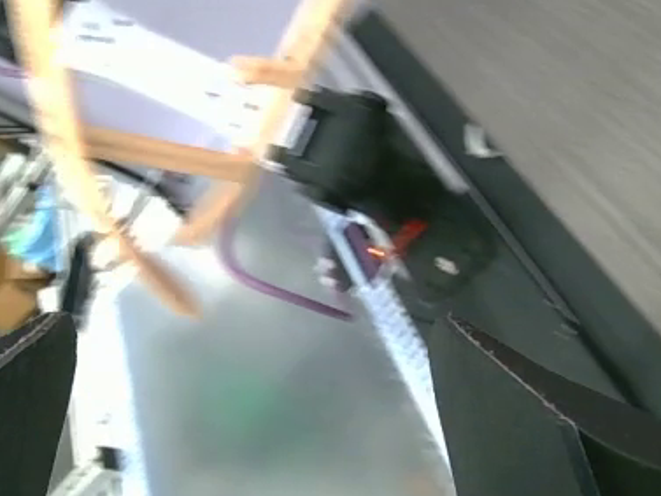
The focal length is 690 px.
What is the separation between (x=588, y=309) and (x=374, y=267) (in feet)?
0.635

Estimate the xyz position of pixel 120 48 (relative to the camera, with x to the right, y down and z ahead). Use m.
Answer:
(-0.157, -0.149, 0.496)

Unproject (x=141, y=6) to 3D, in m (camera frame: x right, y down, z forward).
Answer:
(-0.207, -0.264, 0.730)

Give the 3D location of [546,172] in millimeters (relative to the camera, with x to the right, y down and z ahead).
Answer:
(161, -57, 536)

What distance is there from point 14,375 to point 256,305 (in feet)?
1.993

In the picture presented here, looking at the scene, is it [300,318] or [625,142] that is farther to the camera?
[300,318]

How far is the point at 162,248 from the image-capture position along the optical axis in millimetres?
886

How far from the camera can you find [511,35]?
602mm

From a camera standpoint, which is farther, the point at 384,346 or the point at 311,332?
the point at 311,332

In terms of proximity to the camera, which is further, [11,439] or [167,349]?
[167,349]

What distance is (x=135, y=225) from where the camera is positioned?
0.957 metres

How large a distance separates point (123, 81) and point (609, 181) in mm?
356

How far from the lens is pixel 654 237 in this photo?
18.28 inches

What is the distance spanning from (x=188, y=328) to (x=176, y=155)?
609 millimetres

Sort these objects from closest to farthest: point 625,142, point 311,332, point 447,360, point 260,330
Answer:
point 447,360, point 625,142, point 311,332, point 260,330

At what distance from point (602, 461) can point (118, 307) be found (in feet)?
2.940

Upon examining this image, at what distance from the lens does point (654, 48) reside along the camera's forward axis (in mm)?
507

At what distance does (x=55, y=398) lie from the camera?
0.131 metres

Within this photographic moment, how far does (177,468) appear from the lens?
28.12 inches

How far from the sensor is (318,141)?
50.3 cm

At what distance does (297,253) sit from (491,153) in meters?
0.220

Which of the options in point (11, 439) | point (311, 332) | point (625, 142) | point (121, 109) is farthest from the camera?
point (121, 109)

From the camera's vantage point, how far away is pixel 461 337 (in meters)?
0.128
